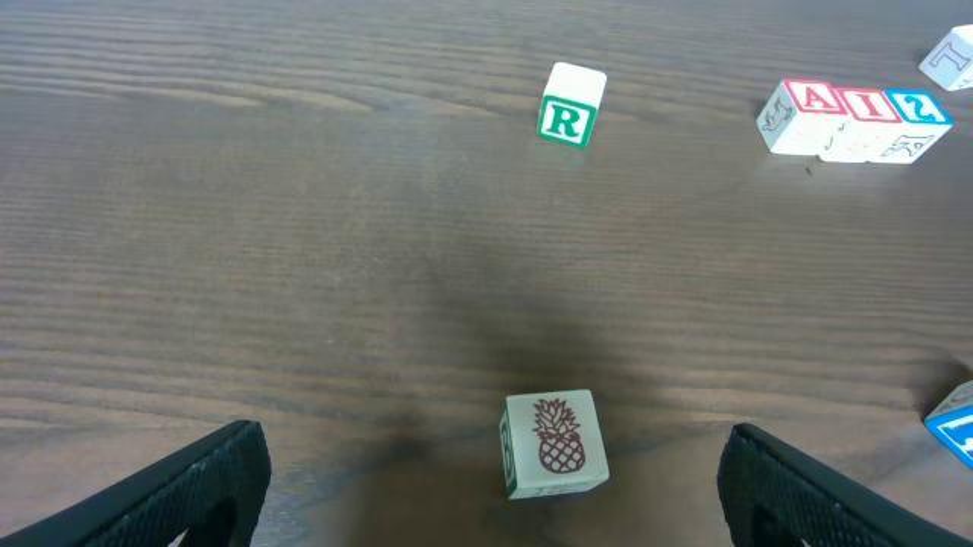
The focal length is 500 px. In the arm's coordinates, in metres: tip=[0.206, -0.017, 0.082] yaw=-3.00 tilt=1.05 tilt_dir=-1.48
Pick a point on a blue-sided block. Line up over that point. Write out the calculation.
Blue-sided block: pixel (928, 122)
Where the gripper would land: (464, 517)
Gap right in the picture ≈ 0.246 m
Gap up in the picture ≈ 0.196 m
Picture right, in the arm's axes = (cos(yaw), sin(yaw)) = (cos(-3.00), sin(-3.00)) = (-0.990, -0.141)
Picture up, in the arm's axes = (-sin(yaw), cos(yaw)) = (0.141, -0.990)
Move = gap right · picture right + gap up · picture up = 0.246 · (-0.990, -0.141) + 0.196 · (0.141, -0.990) = (-0.216, -0.229) m
Target = tip + move = (0.206, -0.017) + (-0.216, -0.229) = (-0.010, -0.246) m
Length of the move = √((-0.216)² + (-0.229)²) = 0.315 m
Lined up to begin with (within 0.02 m)? 0.315 ≥ 0.02, so no
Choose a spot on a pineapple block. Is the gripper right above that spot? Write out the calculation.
Pineapple block: pixel (555, 462)
Where the gripper would land: (464, 517)
Gap right in the picture ≈ 0.027 m
Gap up in the picture ≈ 0.013 m
Picture right, in the arm's axes = (cos(yaw), sin(yaw)) = (cos(-3.00), sin(-3.00)) = (-0.990, -0.141)
Picture up, in the arm's axes = (-sin(yaw), cos(yaw)) = (0.141, -0.990)
Move = gap right · picture right + gap up · picture up = 0.027 · (-0.990, -0.141) + 0.013 · (0.141, -0.990) = (-0.025, -0.017) m
Target = tip + move = (0.206, -0.017) + (-0.025, -0.017) = (0.181, -0.034) m
Length of the move = √((-0.025)² + (-0.017)²) = 0.030 m
Lined up (within 0.02 m)? 0.030 ≥ 0.02, so no
